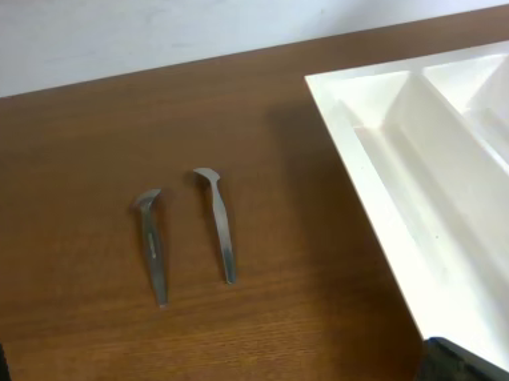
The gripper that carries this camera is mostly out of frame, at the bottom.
How far from the camera would you say the dull metal spoon at (153, 256) is? (Unit: inches) No need to be exact.
13

How far must the arm move sideways so the gripper is aligned with the dull metal spoon at (153, 256)? (Unit: inches) No need to be exact. Positive means left.
+2

